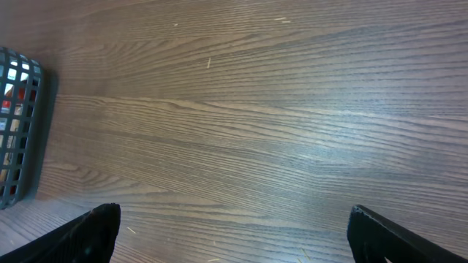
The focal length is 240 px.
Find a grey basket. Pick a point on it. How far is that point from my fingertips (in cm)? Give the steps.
Where the fingertips would meet: pixel (231, 217), depth ≈ 9.5 cm
Grey basket: pixel (22, 71), depth ≈ 52.2 cm
Ahead = object depth - fingertip depth = 52.2 - 9.5 = 42.7 cm
Right of the fingertips ≈ -46.6 cm
Down from the fingertips ≈ -16.5 cm
Distance = sqrt(ahead^2 + right^2 + down^2) = sqrt(42.7^2 + (-46.6)^2 + (-16.5)^2) = 65.3 cm
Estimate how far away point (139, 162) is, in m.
0.459
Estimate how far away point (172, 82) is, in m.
0.452
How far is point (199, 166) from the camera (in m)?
0.406
